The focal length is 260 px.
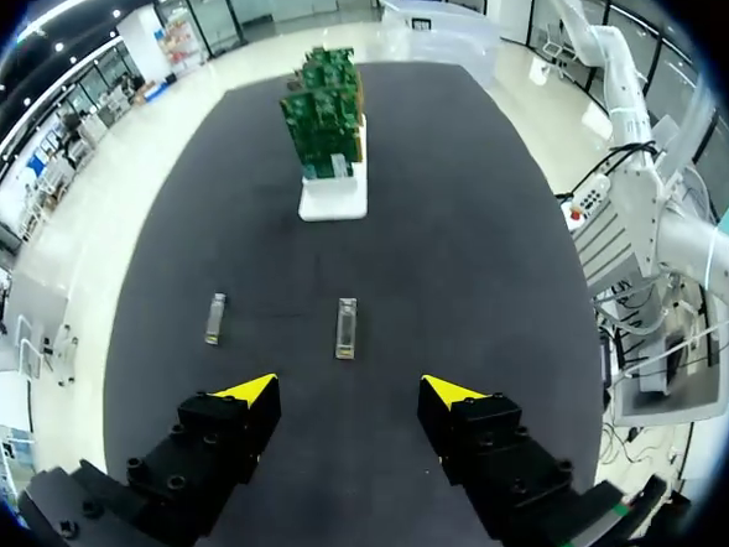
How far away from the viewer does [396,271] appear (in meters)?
0.267

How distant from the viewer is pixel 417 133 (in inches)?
14.59

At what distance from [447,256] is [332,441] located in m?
0.218

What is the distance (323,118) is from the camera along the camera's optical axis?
209 mm

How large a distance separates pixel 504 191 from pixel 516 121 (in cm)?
199.9

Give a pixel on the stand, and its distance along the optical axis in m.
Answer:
[331, 201], 0.308 m

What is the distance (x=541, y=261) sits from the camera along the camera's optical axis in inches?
10.22

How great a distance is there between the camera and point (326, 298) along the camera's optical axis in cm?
25.9

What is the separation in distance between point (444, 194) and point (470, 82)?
437 mm

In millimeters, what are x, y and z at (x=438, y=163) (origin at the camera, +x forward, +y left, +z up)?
(335, -105, 155)

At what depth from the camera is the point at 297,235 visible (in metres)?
0.295

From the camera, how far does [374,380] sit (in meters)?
0.221

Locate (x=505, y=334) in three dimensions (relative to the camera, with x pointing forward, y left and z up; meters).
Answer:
(0.229, -0.142, -0.060)

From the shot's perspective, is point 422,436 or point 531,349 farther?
point 531,349

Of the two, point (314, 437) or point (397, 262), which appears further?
point (397, 262)

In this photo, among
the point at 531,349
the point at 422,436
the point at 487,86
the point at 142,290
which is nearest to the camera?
the point at 422,436

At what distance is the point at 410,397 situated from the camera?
21.2 cm

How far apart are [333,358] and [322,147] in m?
0.208
